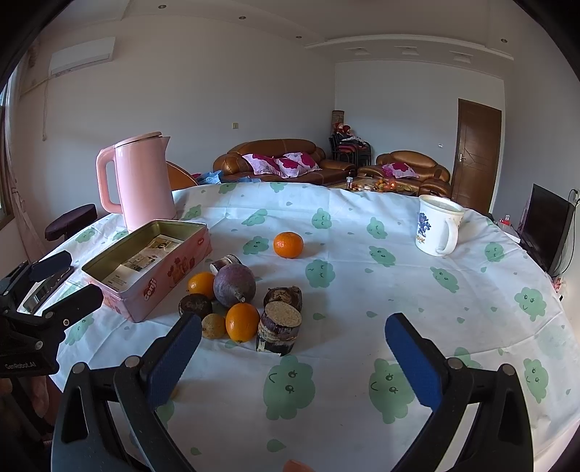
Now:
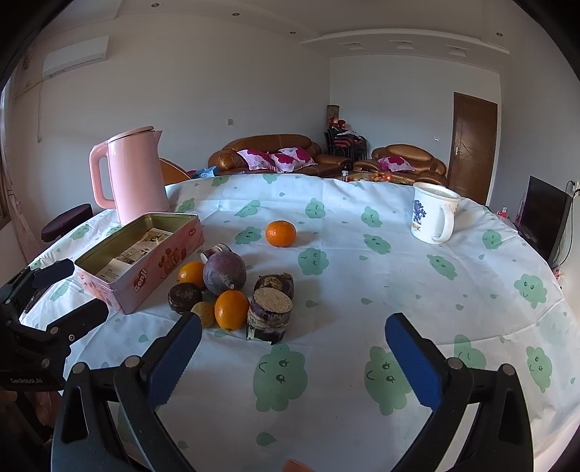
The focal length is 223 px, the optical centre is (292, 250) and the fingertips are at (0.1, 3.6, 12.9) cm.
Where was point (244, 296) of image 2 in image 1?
[254, 309]
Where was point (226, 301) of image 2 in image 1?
[237, 314]
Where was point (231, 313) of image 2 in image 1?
[242, 326]
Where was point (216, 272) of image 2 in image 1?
[227, 285]
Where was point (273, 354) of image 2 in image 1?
[282, 366]
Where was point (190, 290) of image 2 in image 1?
[200, 301]
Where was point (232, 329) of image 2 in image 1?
[242, 341]
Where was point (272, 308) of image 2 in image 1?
[283, 322]
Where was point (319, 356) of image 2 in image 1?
[326, 367]
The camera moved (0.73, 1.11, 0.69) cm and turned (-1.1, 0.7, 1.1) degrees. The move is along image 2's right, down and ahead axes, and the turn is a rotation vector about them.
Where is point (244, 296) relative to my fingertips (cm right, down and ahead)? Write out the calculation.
In image 1: (254, 309)
Lens distortion: small
Without the rotation = (254, 309) rotated by (1.1, -0.7, -1.1) degrees = (252, 305)
Parallax in y = 305 - 296 = 9 px, too small to triangulate
Depth by eye ≈ 21.2 cm
Right of the camera ≈ -4.7 cm
Down from the camera ≈ 4.5 cm
Offset = (right, down, depth) - fingertips = (-4.7, 4.5, 21.2) - (0.1, 3.6, 12.9) = (-4.8, 0.9, 8.3) cm
Between the fingers? no
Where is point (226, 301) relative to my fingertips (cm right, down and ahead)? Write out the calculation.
In image 1: (237, 314)
Lens distortion: small
Without the rotation = (237, 314) rotated by (1.1, -0.7, -1.1) degrees = (236, 311)
Parallax in x = 236 - 226 = 10 px
Pixels from centre = 236 - 292 = -56 px
Depth = (focal length * move right - pixels from centre * move ahead) / parallax = (223 * 0.73 - (-56) * 0.69) / 10 = (162.79 - (-38.64)) / 10 = 201.43 / 10 = 20.1 cm
Right of the camera ≈ -6.4 cm
Down from the camera ≈ 4.9 cm
Offset = (right, down, depth) - fingertips = (-6.4, 4.9, 20.1) - (0.1, 3.6, 12.9) = (-6.5, 1.3, 7.2) cm
Between the fingers? no
